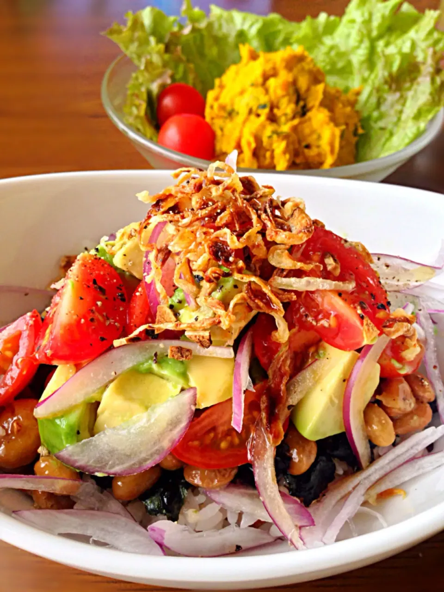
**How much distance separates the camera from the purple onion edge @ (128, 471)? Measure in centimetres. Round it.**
Around 21 cm.

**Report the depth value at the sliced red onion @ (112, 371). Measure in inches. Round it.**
9 in from the camera.

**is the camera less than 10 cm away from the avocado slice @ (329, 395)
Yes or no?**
No.

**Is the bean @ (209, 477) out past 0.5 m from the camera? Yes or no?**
No.

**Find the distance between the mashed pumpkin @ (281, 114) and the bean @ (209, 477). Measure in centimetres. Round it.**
Roughly 19 cm in a straight line.

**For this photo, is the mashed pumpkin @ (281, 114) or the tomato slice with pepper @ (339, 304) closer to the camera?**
The nearer one is the tomato slice with pepper.

